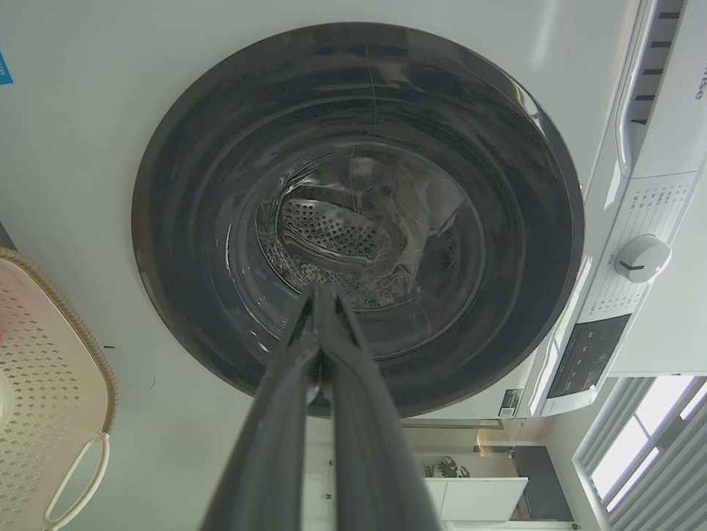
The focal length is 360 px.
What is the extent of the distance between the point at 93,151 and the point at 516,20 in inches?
16.68

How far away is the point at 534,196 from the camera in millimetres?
361

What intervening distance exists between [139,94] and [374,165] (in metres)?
0.245

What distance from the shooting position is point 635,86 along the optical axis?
35.3 cm

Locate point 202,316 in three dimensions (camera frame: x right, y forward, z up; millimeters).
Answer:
(-190, 433, -65)

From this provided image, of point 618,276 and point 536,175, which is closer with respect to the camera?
point 536,175

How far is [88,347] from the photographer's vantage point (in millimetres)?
388

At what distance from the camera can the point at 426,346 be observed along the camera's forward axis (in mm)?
485

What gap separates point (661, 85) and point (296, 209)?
1.251 feet

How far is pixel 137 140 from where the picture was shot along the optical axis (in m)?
0.355

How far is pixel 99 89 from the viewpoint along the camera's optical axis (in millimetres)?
331

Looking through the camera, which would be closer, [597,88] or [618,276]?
[597,88]

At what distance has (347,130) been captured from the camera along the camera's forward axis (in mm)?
346

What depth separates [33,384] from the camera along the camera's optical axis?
39.6 centimetres

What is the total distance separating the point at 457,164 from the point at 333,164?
0.404ft

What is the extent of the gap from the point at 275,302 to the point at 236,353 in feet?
0.290

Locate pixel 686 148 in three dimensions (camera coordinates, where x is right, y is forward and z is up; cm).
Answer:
(36.1, 41.2, 12.7)

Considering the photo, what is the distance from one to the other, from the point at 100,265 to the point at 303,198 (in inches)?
10.87

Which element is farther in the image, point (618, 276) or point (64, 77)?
point (618, 276)

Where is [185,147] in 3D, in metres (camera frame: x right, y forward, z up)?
(-0.162, 0.335, 0.115)

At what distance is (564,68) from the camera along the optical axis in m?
0.330
